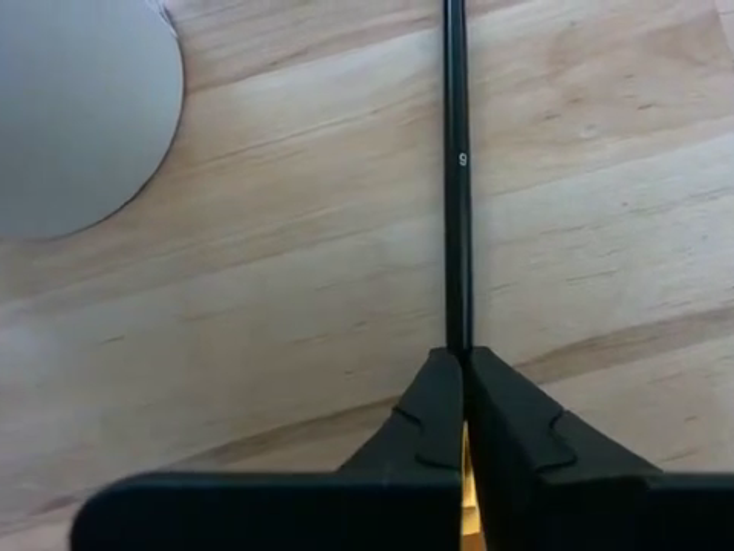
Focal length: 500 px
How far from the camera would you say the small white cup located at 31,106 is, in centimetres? about 14.0 centimetres
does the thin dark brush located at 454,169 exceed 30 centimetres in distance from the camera nope
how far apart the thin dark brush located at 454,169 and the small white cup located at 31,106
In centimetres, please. about 11.3 centimetres
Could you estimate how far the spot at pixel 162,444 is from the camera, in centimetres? about 12.9 centimetres
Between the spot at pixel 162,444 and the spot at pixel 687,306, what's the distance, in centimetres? about 13.2 centimetres
